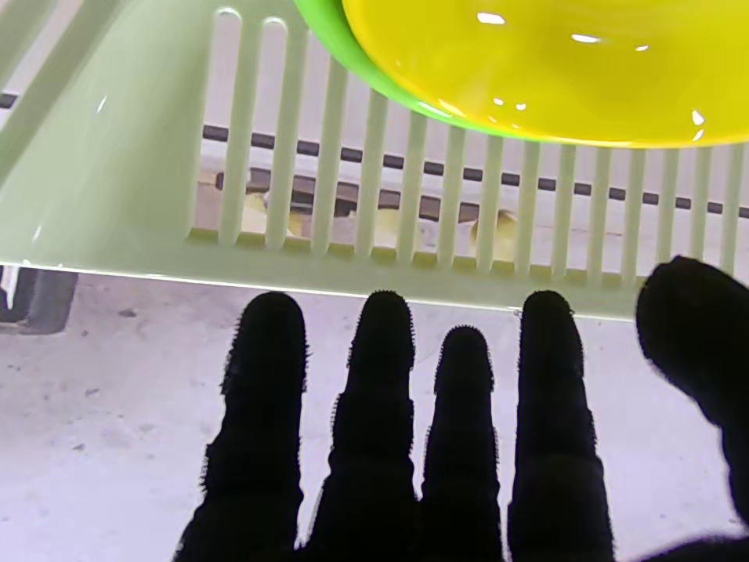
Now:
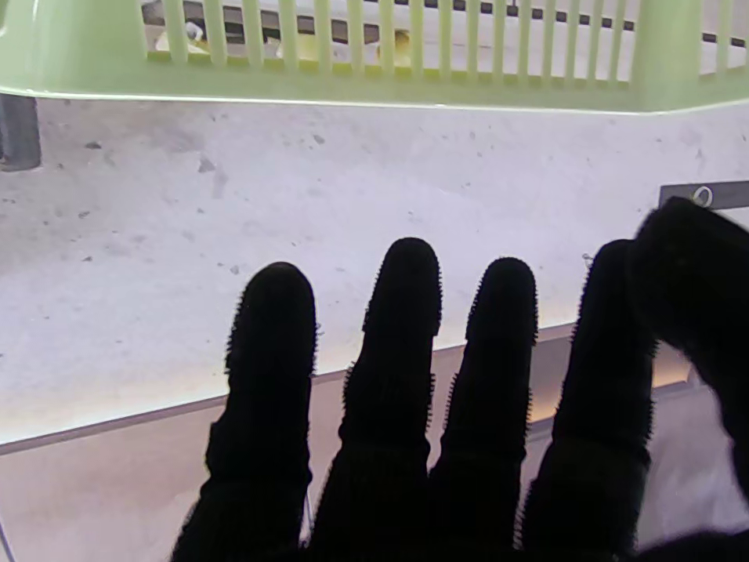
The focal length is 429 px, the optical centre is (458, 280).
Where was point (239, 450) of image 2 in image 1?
on the gripper
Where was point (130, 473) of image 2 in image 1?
out of view
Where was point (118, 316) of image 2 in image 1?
[91, 526]
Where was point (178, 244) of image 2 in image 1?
[189, 439]
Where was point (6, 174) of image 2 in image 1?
[22, 337]
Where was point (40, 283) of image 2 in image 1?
[14, 471]
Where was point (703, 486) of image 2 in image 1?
out of view
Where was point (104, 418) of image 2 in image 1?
out of view
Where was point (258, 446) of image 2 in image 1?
on the gripper
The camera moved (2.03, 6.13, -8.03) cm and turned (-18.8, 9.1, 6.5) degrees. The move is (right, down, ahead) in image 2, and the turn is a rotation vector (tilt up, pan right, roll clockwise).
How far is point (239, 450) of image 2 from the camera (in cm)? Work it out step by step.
Same point in image 1: it moves with the camera, so can't triangulate
Depth ≈ 8.6 cm
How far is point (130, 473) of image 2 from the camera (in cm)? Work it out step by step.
Same point in image 1: out of view, so can't triangulate
Depth ≈ 36.6 cm
